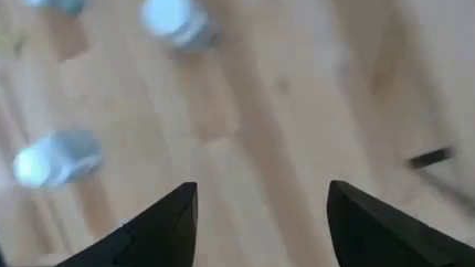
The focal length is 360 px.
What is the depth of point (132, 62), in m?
0.402
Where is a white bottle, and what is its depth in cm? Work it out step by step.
Pixel: (62, 158)
Edges: (49, 135), (64, 184)
Size in pixels = √((64 - 49)² + (184 - 135)²) = 51 px
Physical size ≈ 5.2 cm
Distance from the camera = focal length × physical size / size in pixels = 360 × 5.2 / 51 = 36.7 cm
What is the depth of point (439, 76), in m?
0.340
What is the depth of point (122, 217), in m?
0.428
